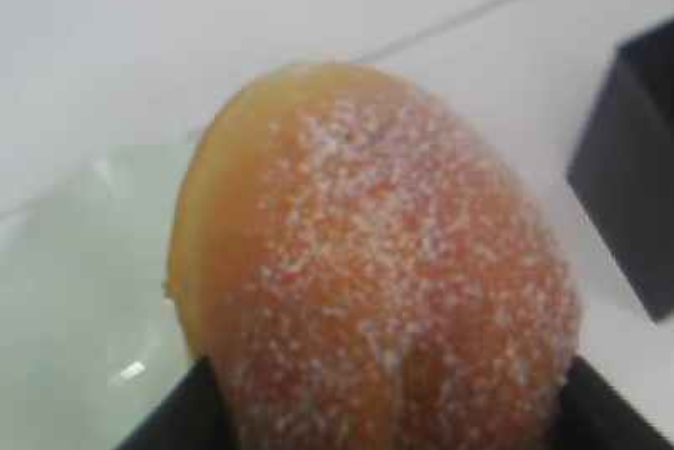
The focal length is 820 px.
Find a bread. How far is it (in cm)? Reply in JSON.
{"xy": [369, 282], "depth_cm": 10.1}
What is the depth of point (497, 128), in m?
0.369
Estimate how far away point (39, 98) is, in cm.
38.0
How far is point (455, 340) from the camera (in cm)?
10.1
